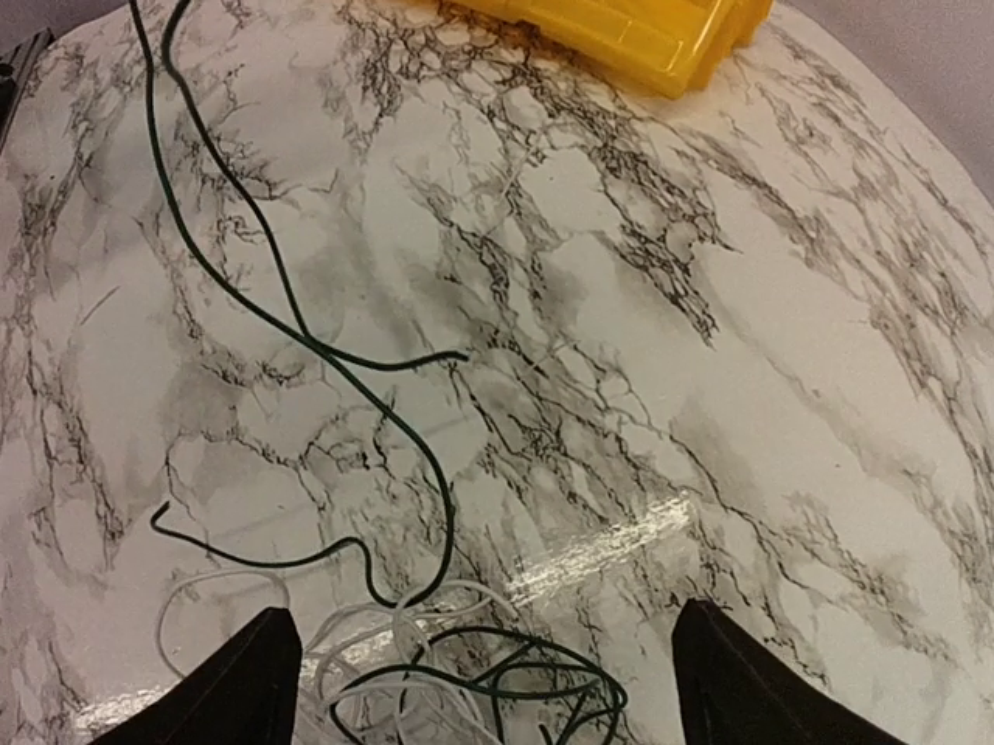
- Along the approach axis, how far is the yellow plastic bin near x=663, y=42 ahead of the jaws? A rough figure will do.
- about 23 cm
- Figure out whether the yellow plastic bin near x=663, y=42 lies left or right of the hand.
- right
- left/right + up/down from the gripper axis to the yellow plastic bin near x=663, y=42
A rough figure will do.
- 10 cm right, 14 cm up
